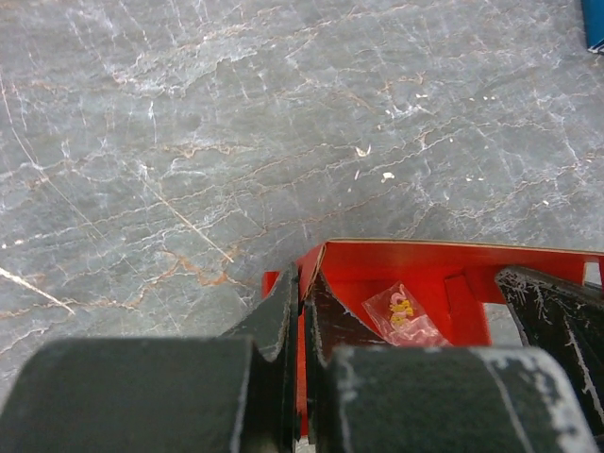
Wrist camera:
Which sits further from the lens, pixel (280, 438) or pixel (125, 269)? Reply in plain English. Measured from the camera, the farther of pixel (125, 269) and pixel (280, 438) is pixel (125, 269).
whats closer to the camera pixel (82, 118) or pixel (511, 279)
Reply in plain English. Between pixel (82, 118) and pixel (511, 279), the one more in the foreground is pixel (511, 279).
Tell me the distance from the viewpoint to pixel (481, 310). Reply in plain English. Pixel (481, 310) has a depth from the camera of 21.3 centimeters.
